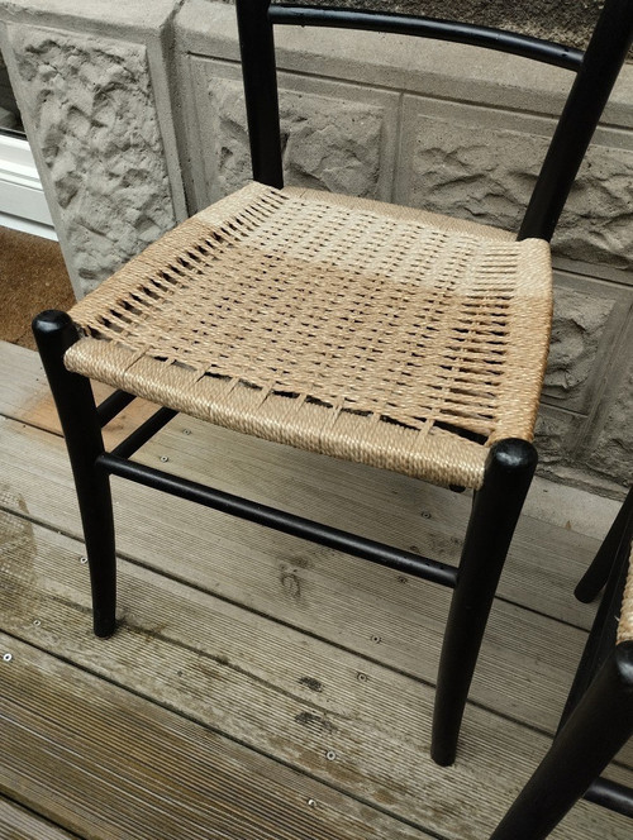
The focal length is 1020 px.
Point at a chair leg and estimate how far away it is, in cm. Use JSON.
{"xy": [479, 586], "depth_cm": 99.7}
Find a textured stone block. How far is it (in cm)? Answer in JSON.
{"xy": [96, 146], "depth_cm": 158.4}
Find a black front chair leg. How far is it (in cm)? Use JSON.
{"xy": [81, 459], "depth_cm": 113.3}
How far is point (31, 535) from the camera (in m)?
1.504
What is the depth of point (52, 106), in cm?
156.9
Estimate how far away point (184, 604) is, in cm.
142.0
